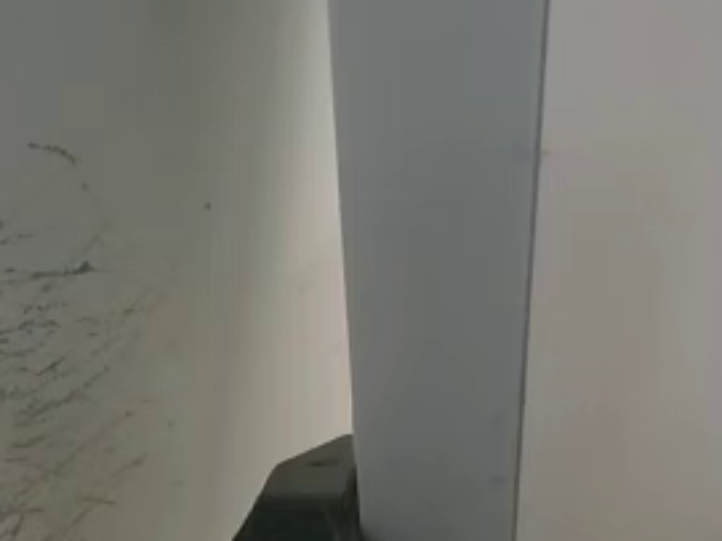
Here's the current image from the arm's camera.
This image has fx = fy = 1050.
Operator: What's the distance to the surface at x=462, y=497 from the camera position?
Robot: 67 millimetres
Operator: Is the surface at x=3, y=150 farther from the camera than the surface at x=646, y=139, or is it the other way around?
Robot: the surface at x=3, y=150
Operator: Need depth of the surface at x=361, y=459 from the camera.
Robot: 71 millimetres
